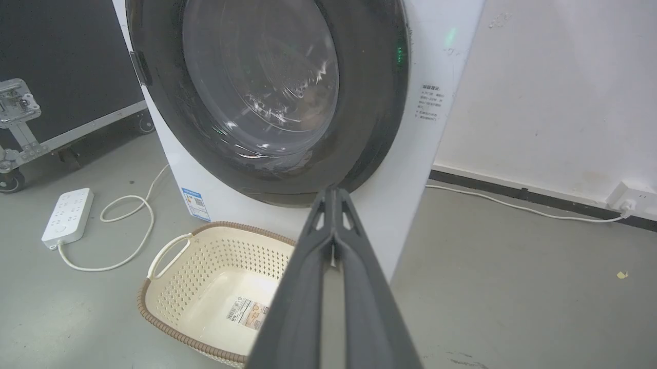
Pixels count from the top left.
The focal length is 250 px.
Prompt: Does the camera see pixel (273, 120) from a shorter distance than pixel (104, 174)? Answer yes or no.
Response: Yes

Prompt: Checking: how far is pixel (513, 118) from my camera right now?
Response: About 77.3 cm

Prompt: From pixel (104, 174), how far is pixel (273, 120)?
Response: About 92.4 cm

Prompt: Please determine how far apart pixel (513, 118) and pixel (252, 290) are.
Response: About 91.5 cm

Prompt: Depth estimate for pixel (546, 199), please.
Response: About 85.8 cm

